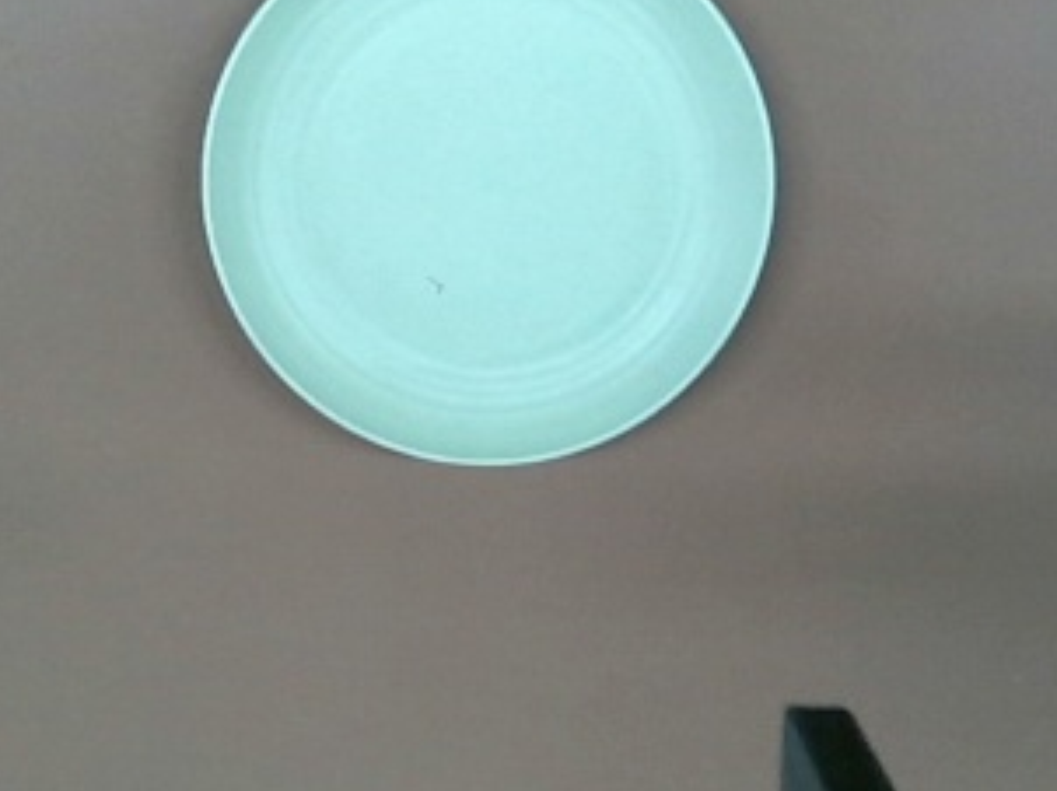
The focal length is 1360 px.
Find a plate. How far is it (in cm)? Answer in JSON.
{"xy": [488, 141], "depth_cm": 55.7}
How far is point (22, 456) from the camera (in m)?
0.579
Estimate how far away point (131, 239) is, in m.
0.567
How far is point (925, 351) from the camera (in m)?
0.566
